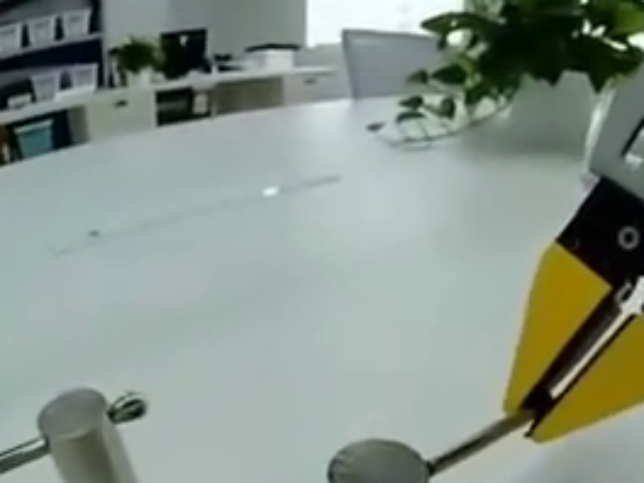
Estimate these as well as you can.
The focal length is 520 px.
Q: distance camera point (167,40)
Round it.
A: It's about 132 in away.
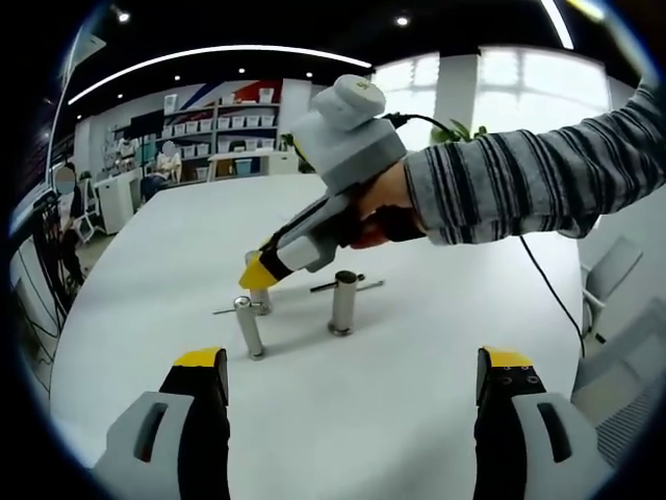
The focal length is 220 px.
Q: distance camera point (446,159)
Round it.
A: It's about 5 in away.
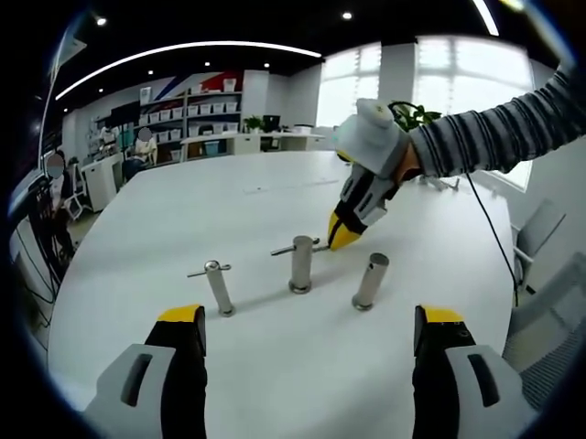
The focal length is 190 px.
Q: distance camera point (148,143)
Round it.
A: It's about 106 in away.
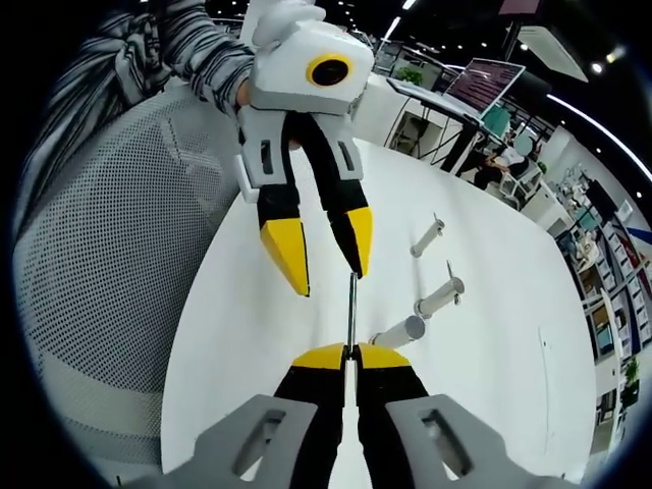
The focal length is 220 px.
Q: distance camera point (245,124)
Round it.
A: It's about 4 in away.
